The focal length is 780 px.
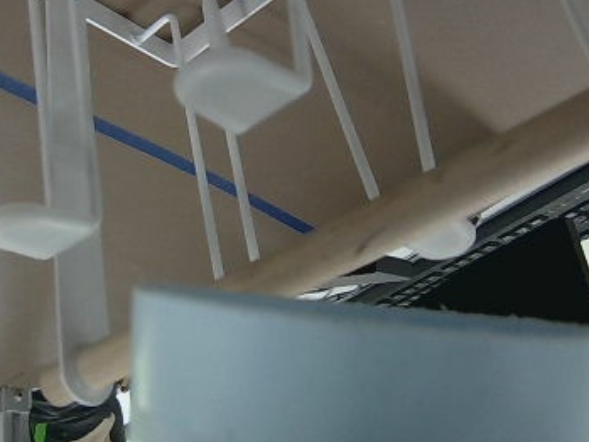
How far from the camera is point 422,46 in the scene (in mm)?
407

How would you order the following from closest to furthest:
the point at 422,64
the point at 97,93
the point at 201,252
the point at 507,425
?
the point at 507,425
the point at 97,93
the point at 422,64
the point at 201,252

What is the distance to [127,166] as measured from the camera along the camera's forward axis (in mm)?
451

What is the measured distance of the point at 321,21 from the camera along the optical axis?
0.374 metres

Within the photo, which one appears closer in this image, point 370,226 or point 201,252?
point 370,226

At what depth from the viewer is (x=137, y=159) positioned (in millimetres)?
448

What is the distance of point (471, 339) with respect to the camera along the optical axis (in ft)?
0.310

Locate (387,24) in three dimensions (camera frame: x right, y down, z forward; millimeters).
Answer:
(46, -97, 385)

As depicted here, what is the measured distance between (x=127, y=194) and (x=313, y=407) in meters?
0.402

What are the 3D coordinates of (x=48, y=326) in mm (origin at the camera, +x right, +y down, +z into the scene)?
(-203, 87, 640)

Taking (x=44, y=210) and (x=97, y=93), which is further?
(x=97, y=93)

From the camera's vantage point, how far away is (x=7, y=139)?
40.8 cm

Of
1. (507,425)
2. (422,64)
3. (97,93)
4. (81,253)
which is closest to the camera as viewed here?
(507,425)

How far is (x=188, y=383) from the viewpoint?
3.88 inches

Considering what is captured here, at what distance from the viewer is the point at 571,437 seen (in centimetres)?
9.9

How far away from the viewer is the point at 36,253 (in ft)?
0.637

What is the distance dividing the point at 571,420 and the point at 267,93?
0.277ft

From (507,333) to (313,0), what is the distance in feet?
0.947

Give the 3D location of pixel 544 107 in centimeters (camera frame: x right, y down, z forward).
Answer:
(15.2, -7.0, 48.2)

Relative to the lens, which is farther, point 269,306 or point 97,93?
point 97,93

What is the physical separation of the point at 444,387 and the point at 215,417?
0.028 metres

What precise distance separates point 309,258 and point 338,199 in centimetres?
34.5
